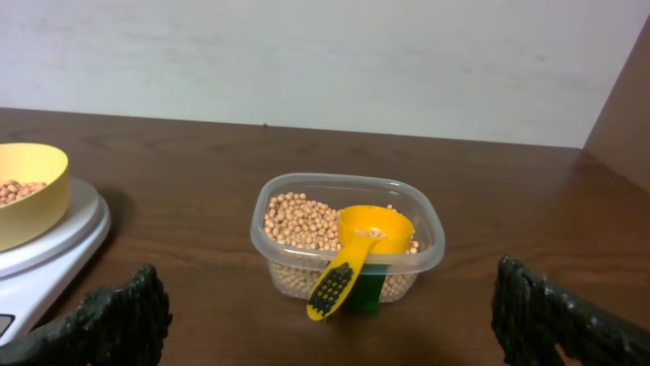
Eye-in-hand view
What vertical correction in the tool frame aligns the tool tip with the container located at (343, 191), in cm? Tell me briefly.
It's 7.5 centimetres down.

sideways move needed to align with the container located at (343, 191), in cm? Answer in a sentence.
The side-to-side move that centers the gripper on the container located at (343, 191) is 2.0 centimetres to the right.

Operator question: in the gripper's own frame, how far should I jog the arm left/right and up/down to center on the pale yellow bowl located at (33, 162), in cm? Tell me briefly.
Move 27.4 centimetres to the left and 4.1 centimetres down.

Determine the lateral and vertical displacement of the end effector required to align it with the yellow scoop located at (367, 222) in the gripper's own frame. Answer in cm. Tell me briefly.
Move 4.1 centimetres to the right and 9.3 centimetres down.

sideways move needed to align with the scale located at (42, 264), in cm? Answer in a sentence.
The side-to-side move that centers the gripper on the scale located at (42, 264) is 22.9 centimetres to the left.

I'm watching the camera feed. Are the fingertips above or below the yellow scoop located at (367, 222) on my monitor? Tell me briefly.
The fingertips appear below the yellow scoop located at (367, 222) in the shot.

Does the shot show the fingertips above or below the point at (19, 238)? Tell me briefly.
The fingertips appear below the point at (19, 238) in the shot.

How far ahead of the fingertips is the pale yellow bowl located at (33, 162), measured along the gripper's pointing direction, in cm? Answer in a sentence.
The pale yellow bowl located at (33, 162) lies ahead of the gripper tips, along the gripper axis, by 21.4 centimetres.

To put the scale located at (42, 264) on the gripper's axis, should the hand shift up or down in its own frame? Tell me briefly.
Go down.

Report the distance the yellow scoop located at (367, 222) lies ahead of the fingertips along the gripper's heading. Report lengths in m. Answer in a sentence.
The remaining forward travel before the fingers are even with the yellow scoop located at (367, 222) is 0.195 metres.

